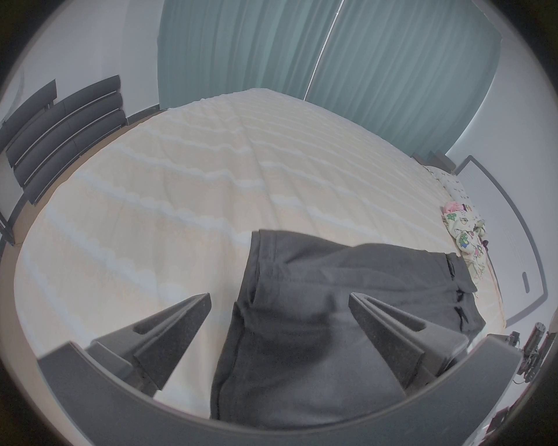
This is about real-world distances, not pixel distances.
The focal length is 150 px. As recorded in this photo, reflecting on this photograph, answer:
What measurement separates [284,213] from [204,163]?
145 millimetres

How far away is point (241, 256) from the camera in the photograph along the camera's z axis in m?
0.138

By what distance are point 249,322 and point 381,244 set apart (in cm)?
19.0

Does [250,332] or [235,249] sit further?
[235,249]

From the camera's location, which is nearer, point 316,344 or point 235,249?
point 316,344

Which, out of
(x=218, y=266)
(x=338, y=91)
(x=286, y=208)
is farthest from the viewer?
(x=338, y=91)

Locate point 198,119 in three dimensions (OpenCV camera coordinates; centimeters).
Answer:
(-19.3, -25.1, 29.4)

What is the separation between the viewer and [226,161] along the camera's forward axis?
21.6 centimetres

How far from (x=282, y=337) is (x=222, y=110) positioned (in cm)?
52.0

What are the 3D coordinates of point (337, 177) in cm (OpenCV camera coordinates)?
(11.6, -8.8, 27.7)

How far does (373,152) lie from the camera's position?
20.51 inches

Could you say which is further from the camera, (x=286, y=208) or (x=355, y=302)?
(x=286, y=208)

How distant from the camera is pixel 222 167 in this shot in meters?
0.206

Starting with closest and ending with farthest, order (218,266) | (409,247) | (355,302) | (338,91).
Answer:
(355,302)
(218,266)
(409,247)
(338,91)

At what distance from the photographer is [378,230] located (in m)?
0.221

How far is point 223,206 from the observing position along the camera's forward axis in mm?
166

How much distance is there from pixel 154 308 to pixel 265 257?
0.339ft

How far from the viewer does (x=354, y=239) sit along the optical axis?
0.191 m

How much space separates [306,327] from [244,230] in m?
0.108

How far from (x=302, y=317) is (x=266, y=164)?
218 millimetres

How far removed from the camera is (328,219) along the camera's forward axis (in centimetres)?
20.0

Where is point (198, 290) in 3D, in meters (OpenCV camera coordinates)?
(-0.066, 0.056, 0.109)

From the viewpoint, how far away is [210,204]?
164mm
